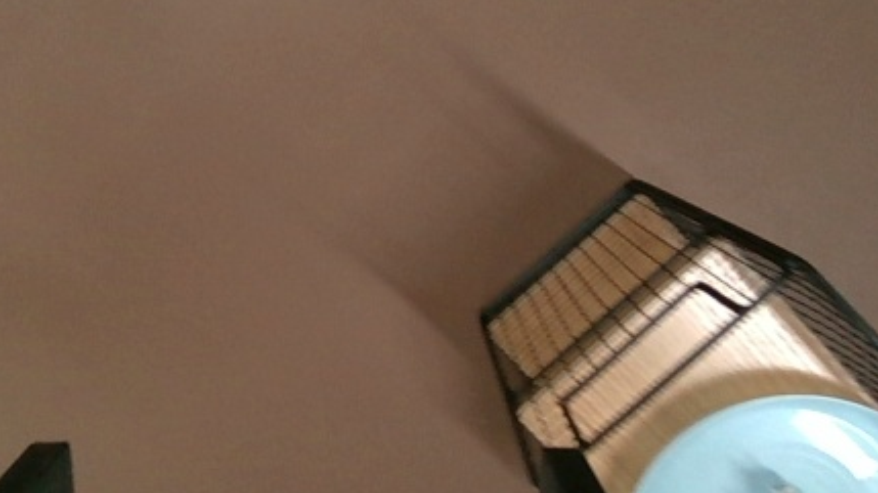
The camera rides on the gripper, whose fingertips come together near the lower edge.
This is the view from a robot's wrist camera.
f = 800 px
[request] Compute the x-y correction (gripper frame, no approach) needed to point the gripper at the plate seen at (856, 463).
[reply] 29.2 cm right / 11.6 cm down
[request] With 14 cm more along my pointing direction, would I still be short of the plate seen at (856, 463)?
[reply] yes
